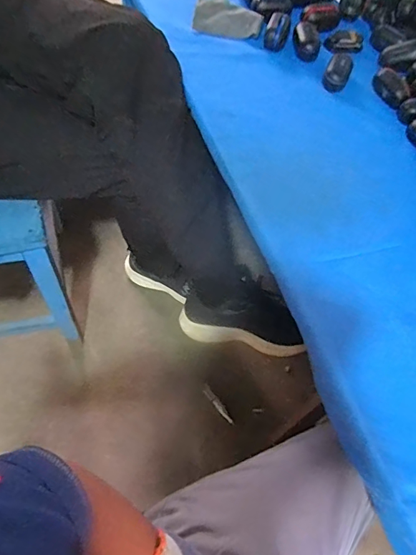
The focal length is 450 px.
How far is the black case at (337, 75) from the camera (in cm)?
67.8
